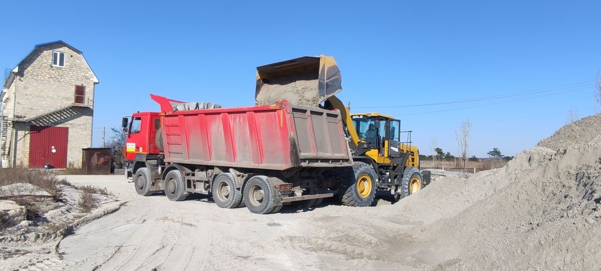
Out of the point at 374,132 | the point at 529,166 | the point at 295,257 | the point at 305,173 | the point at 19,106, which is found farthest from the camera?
the point at 19,106

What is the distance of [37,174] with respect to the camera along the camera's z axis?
13020 mm

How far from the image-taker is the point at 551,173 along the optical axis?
6.99m

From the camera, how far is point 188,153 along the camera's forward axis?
1246cm

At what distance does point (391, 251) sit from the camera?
6346 mm

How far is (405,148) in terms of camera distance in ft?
50.2

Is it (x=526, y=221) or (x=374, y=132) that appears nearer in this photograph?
(x=526, y=221)

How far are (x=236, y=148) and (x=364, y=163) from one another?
3.69m

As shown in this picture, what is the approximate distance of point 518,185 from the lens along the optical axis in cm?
715

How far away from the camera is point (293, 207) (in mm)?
11336

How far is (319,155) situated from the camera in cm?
1009

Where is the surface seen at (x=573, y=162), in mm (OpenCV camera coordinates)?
(4517, 448, 6924)

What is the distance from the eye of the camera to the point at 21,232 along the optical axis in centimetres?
679

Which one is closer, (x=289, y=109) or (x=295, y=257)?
(x=295, y=257)

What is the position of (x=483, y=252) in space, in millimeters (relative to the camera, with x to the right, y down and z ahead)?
(2343, 1490, 5355)

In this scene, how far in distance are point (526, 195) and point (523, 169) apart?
228cm

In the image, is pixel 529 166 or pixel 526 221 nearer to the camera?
pixel 526 221

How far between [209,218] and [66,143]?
27682mm

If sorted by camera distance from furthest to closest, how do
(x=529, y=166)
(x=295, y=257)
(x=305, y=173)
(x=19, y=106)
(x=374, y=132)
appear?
1. (x=19, y=106)
2. (x=374, y=132)
3. (x=305, y=173)
4. (x=529, y=166)
5. (x=295, y=257)

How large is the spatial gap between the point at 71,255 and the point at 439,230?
5.69 m

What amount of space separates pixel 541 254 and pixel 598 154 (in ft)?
10.5

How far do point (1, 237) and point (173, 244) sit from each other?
251cm

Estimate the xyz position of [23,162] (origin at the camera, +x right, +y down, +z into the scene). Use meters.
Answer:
(-19.92, 1.91, 30.04)
